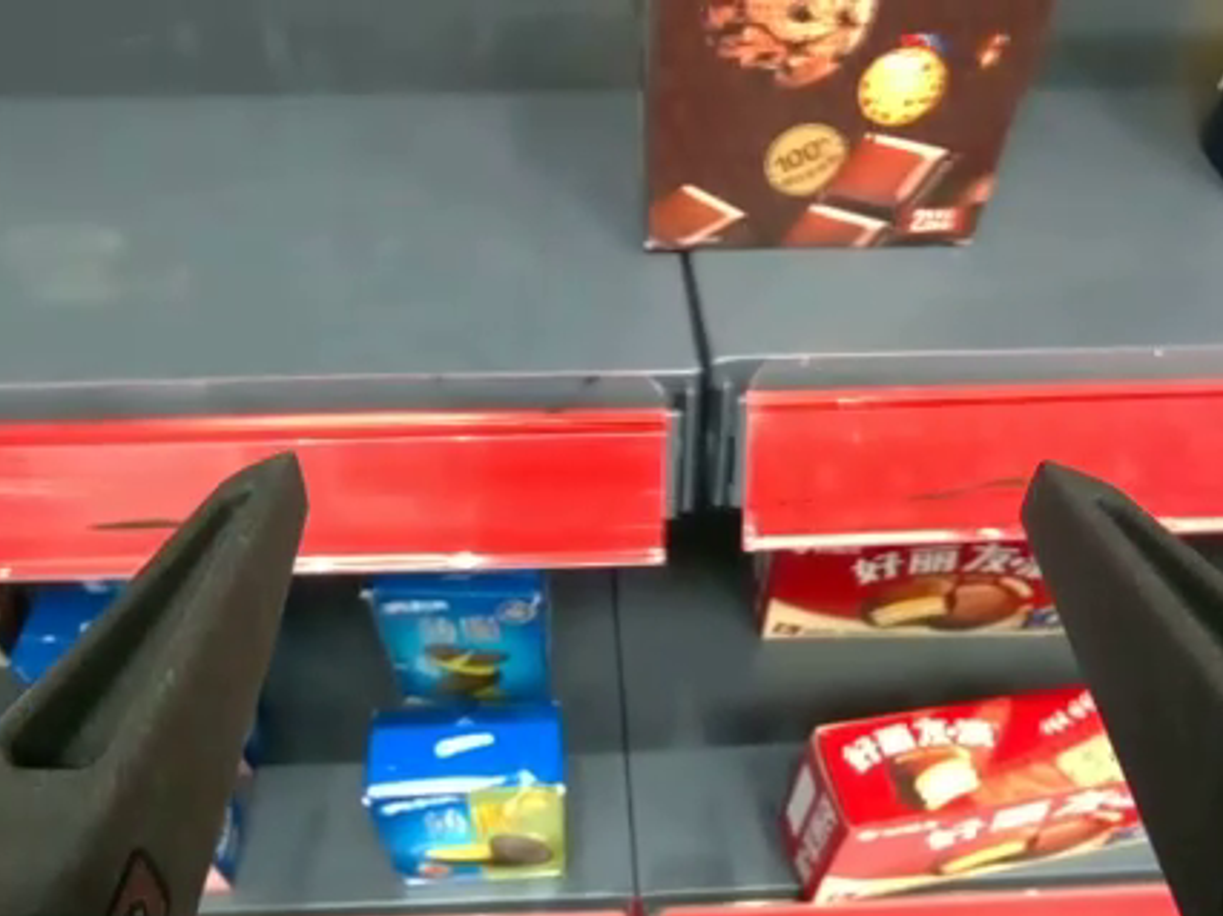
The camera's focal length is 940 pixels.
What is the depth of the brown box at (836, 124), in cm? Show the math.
Physical span ≈ 9.0 cm
Edge pixels: (647, 124), (1009, 124)
Span in pixels = 1009 − 647 = 362 px
Distance from the camera = focal length × physical span / span in pixels = 940 × 9.0 / 362 = 23.4 cm
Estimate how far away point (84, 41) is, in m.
0.321
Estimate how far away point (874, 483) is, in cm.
23.4
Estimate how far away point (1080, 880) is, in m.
0.534
